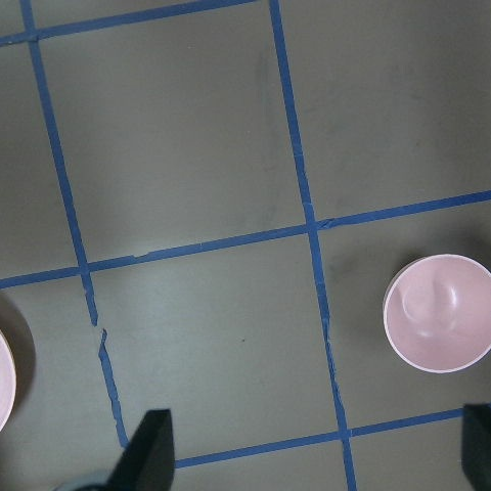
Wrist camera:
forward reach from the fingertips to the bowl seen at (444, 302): 35.7 centimetres.
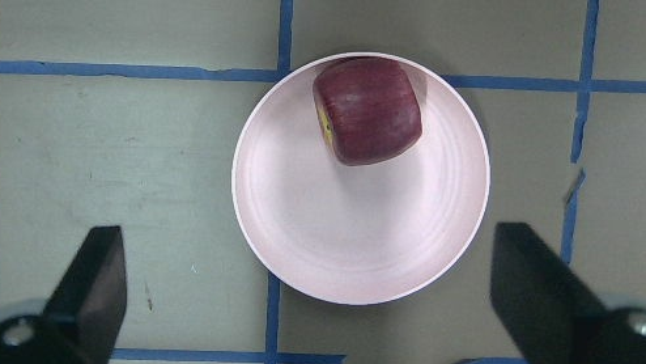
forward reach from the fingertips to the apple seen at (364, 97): 25.8 centimetres.
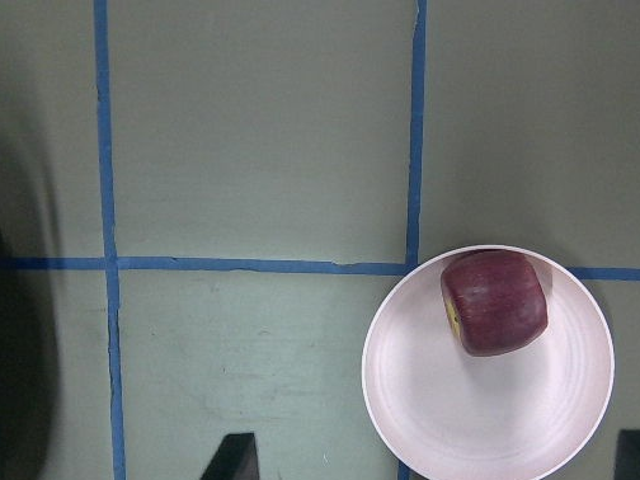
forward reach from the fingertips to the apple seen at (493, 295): 25.4 centimetres.
